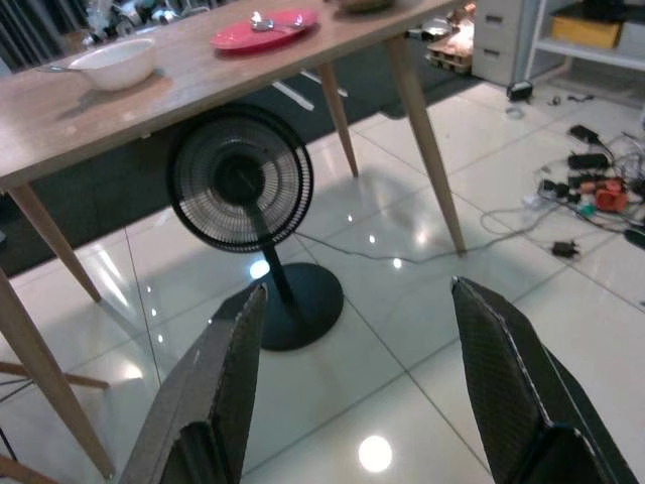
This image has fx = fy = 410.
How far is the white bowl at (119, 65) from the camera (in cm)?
64.9
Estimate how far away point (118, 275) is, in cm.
138.4
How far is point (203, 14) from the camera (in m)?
1.056
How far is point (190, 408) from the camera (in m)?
0.066
